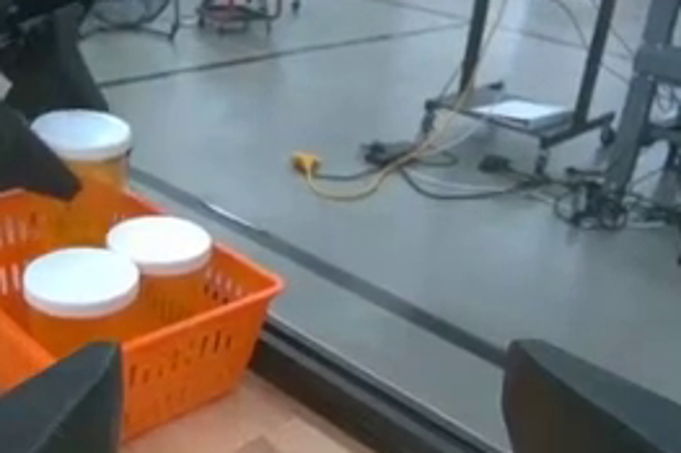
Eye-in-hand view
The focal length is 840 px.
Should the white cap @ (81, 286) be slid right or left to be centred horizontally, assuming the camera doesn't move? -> right
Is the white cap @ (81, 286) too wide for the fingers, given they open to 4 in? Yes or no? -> no
